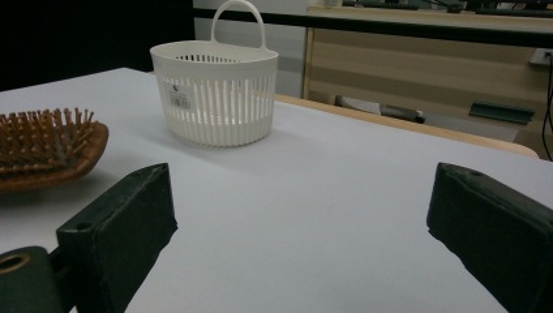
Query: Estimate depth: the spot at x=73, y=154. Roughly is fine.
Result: 24 cm
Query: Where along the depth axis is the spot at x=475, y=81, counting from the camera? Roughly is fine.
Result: 120 cm
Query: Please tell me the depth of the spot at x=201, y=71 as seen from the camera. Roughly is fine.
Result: 29 cm
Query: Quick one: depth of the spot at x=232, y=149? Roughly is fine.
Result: 34 cm
